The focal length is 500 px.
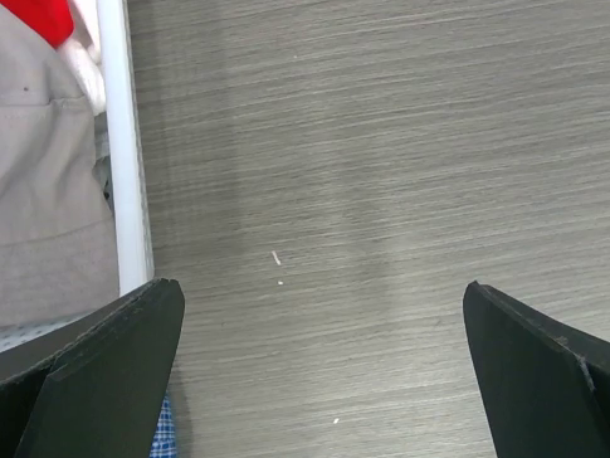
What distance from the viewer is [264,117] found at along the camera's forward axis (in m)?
0.360

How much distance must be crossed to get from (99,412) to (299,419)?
260 millimetres

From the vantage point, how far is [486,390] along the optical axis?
0.418 feet

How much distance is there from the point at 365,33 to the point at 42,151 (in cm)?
22.8

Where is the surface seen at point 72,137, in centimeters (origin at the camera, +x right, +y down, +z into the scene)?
(-13.5, -5.3, 29.4)

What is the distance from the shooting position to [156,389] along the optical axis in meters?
0.131

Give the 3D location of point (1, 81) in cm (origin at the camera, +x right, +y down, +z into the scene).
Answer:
(-15.7, -7.7, 26.4)

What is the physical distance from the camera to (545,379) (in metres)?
0.093

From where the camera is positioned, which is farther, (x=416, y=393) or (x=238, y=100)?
(x=238, y=100)

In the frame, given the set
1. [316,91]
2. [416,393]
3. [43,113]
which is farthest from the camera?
[316,91]

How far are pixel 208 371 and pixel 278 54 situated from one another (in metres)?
0.232

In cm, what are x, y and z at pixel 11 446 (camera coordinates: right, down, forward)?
(-4.2, 3.1, 7.2)

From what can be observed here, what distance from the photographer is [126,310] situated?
0.117 meters

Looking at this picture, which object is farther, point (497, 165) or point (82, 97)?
point (497, 165)

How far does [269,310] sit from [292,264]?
3.5 centimetres

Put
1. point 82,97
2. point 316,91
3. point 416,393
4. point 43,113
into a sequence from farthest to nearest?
1. point 316,91
2. point 416,393
3. point 82,97
4. point 43,113

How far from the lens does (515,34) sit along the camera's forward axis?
34.8 centimetres

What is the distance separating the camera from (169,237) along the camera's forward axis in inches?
14.09

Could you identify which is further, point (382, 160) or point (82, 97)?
point (382, 160)

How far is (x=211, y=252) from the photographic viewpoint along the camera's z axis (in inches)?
13.94

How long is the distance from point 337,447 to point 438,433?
6.9 cm

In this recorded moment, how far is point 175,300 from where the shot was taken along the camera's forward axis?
0.148 meters

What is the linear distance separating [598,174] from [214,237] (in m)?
0.274
